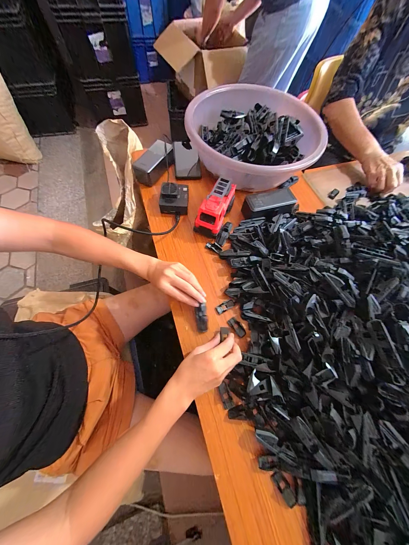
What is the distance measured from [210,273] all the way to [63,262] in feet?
3.721

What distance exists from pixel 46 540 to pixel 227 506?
22.6cm

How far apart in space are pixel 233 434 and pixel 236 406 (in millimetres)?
42

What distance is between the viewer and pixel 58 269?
1.116m

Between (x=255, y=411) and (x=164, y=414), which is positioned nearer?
(x=164, y=414)

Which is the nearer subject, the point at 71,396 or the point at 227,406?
the point at 227,406

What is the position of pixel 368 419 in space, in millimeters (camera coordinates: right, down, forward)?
(247, 223, 278)

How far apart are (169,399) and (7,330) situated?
324 millimetres

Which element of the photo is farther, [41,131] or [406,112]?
[41,131]

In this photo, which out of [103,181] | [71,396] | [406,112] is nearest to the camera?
[71,396]

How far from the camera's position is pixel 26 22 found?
1246 mm

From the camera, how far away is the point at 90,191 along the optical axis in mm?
1501

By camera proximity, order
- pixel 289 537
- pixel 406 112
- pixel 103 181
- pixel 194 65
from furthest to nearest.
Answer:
pixel 103 181 > pixel 194 65 > pixel 406 112 > pixel 289 537

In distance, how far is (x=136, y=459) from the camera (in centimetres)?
25.4

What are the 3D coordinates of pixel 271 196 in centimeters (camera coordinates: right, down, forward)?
(16.7, -19.1, 46.3)

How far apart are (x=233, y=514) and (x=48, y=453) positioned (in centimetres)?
36.7

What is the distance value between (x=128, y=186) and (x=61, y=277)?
913mm

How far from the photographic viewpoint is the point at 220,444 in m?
0.304

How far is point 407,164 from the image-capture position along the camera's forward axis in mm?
631

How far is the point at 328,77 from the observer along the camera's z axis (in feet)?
2.552

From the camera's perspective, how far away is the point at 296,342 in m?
0.321

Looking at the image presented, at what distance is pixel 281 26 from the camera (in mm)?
824

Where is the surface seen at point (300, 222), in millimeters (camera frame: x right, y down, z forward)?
(247, -128, 472)
